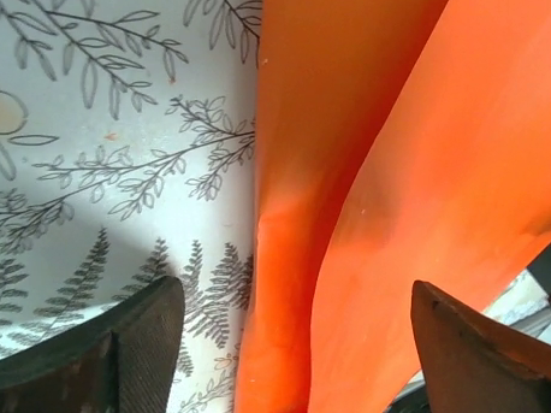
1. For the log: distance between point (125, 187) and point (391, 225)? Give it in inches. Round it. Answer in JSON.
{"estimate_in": 4}
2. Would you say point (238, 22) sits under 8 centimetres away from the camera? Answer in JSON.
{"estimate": false}
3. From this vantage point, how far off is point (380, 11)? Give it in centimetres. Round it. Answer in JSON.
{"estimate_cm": 12}
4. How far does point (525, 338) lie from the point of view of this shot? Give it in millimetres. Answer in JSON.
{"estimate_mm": 91}
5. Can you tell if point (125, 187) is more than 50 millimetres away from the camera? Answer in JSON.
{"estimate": true}
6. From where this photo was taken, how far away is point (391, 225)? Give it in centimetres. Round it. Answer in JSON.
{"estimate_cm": 18}
